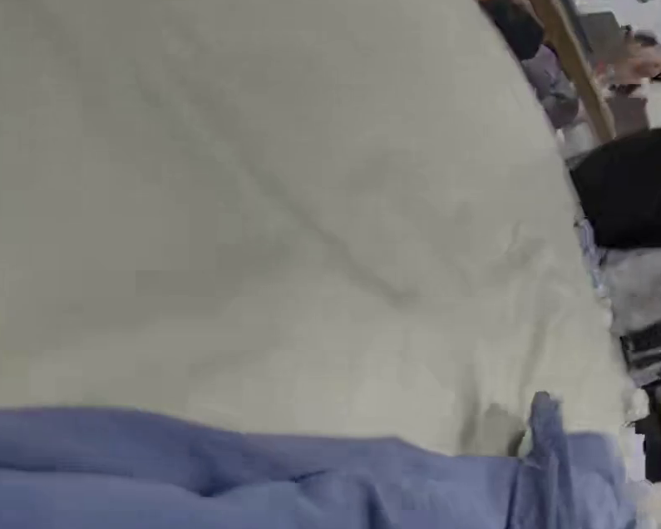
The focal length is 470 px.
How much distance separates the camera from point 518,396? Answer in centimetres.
28.7cm

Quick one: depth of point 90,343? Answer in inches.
3.9in

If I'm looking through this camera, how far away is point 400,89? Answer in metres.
0.299m

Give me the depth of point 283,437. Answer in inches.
5.0in

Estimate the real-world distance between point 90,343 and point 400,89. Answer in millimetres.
257mm

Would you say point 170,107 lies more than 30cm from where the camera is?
nope

